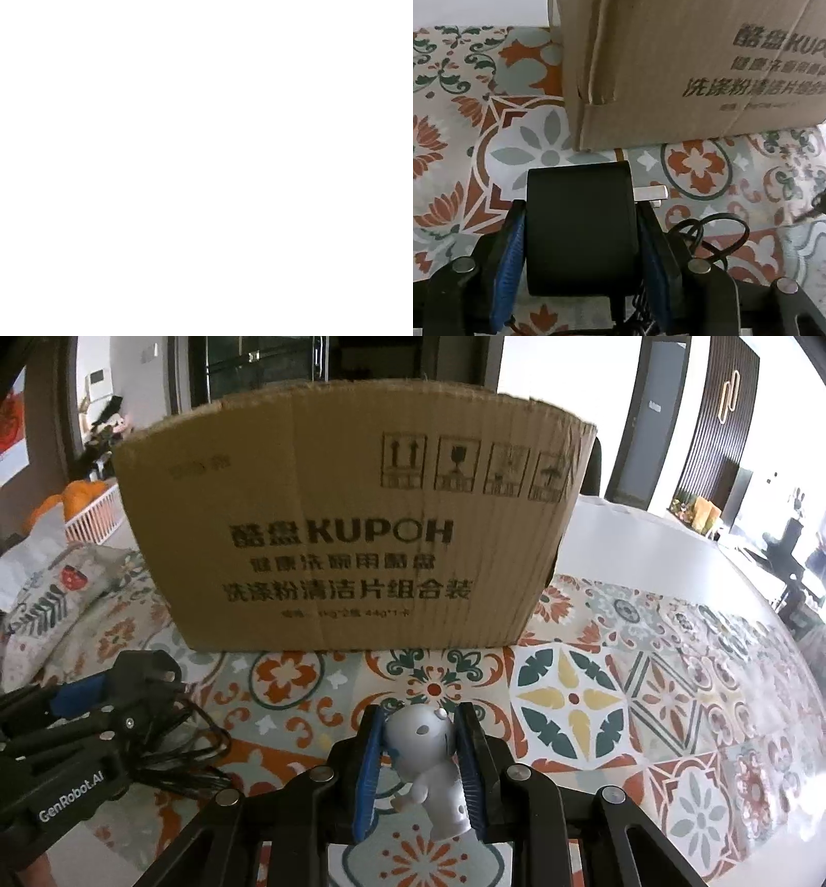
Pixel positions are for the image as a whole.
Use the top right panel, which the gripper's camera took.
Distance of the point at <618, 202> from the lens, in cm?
Around 11.4 centimetres.
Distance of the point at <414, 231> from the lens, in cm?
Around 13.4 centimetres.
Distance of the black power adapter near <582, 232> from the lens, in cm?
Around 10.9 centimetres.
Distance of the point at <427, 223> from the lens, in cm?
Around 13.9 centimetres.
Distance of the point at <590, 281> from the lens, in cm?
Around 10.2 centimetres.
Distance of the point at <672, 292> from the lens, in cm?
Around 7.5 centimetres.
